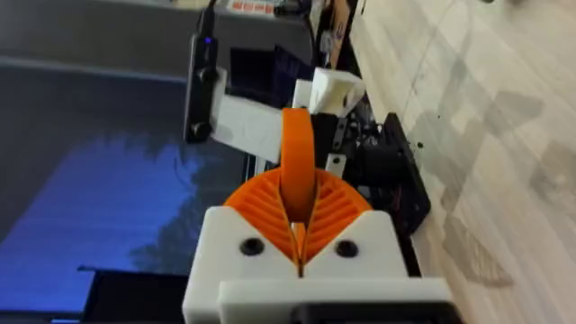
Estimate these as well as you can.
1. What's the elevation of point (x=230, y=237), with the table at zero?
About 9.1 inches
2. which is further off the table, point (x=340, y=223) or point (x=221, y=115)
Point (x=221, y=115)
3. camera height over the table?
About 8.9 inches
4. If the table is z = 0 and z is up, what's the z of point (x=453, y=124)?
About 0.0 inches
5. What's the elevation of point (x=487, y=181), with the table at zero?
About 0.0 inches
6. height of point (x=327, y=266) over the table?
About 7.9 inches
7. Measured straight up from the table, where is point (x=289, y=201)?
About 8.2 inches
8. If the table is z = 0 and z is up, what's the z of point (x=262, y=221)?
About 8.7 inches
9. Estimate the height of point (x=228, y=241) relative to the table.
About 9.2 inches
